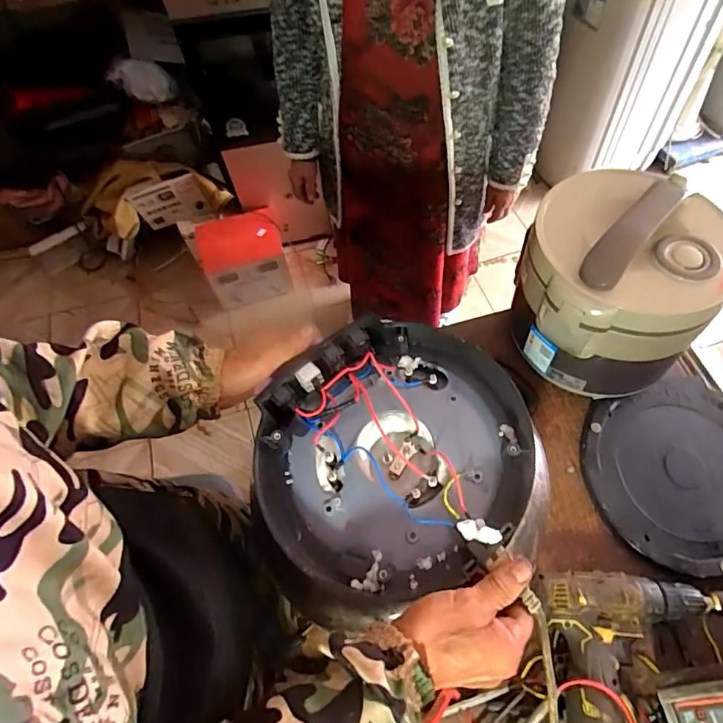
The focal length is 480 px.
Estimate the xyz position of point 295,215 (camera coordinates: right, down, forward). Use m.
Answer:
(-0.216, -0.498, 1.628)

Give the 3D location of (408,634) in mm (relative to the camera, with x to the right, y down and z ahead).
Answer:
(35, 192, 349)

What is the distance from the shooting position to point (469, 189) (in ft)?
3.08

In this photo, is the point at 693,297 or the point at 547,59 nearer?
the point at 693,297

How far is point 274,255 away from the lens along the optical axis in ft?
5.12

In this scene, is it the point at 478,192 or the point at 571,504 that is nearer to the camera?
the point at 571,504

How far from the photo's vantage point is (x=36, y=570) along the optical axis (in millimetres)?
279

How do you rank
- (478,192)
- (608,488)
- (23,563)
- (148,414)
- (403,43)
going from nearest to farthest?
(23,563) → (148,414) → (608,488) → (403,43) → (478,192)

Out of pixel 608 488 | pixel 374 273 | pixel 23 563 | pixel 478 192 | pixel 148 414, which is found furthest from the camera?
pixel 374 273

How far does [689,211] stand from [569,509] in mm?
379

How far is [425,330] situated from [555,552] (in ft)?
1.03

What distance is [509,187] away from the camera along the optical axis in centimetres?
94.4

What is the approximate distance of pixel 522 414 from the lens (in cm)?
46.1

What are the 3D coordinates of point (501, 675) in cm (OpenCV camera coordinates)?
(10.2, 22.3, 34.9)

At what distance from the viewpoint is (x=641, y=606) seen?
1.625ft

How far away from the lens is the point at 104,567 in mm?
315

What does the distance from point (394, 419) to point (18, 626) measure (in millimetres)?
313

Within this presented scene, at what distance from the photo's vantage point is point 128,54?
5.346 ft

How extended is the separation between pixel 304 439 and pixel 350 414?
5.2 cm

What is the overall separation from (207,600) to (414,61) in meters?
0.73

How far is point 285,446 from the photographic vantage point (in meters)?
0.48

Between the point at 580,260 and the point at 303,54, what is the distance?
62.7 cm

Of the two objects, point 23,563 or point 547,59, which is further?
point 547,59
